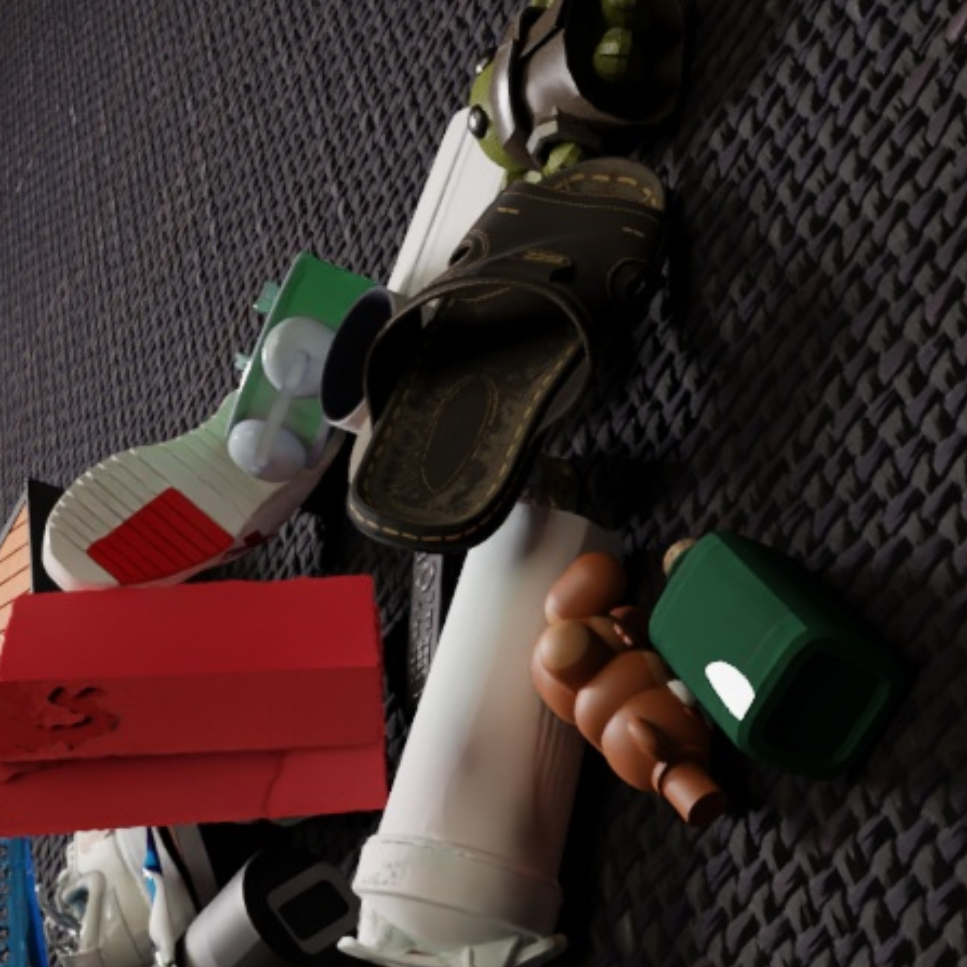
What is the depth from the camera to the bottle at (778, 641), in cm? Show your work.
Edge pixels: (665, 560), (875, 738)
Actual size parallel to the image plane ≈ 11.1 cm
Size in the image = √((875 − 665)² + (738 − 560)²) = 275 px
Focal length ≈ 1990 px
Distance from the camera = focal length × actual size ÷ size in the image = 1990 × 11.1 ÷ 275 = 80.3 cm
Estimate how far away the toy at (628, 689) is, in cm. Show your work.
Edge pixels: (567, 568), (707, 825)
Actual size parallel to the image plane ≈ 12.5 cm
Size in the image = √((707 − 567)² + (825 − 568)²) = 293 px
Distance from the camera = focal length × actual size ÷ size in the image = 1990 × 12.5 ÷ 293 = 84.9 cm
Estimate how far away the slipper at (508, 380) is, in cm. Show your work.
Edge pixels: (634, 160), (366, 535)
Actual size parallel to the image plane ≈ 22.0 cm
Size in the image = √((634 − 366)² + (535 − 160)²) = 461 px
Distance from the camera = focal length × actual size ÷ size in the image = 1990 × 22.0 ÷ 461 = 95.0 cm
